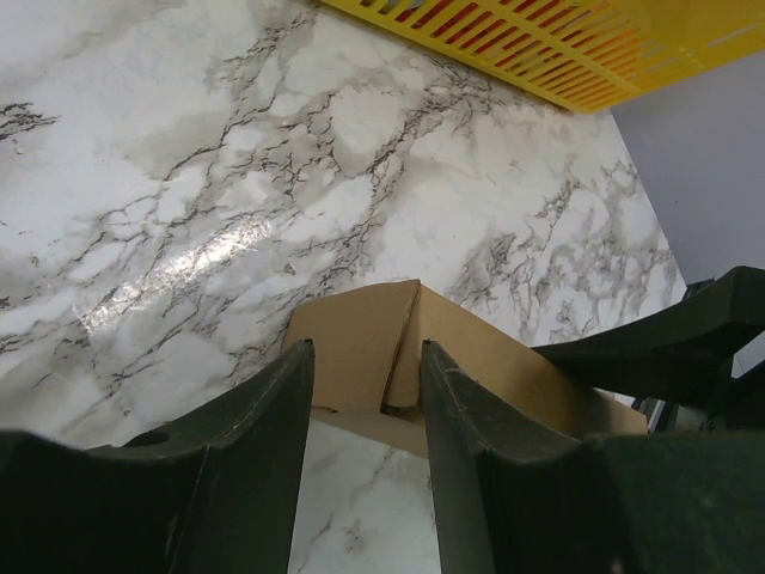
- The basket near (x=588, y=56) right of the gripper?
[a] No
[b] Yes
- b
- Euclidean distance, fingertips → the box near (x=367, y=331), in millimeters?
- 27 millimeters
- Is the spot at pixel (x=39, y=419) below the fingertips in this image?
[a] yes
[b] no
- a
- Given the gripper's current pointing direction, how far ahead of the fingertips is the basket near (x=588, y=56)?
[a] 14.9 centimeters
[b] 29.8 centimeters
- b
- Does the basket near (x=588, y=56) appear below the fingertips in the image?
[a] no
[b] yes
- a
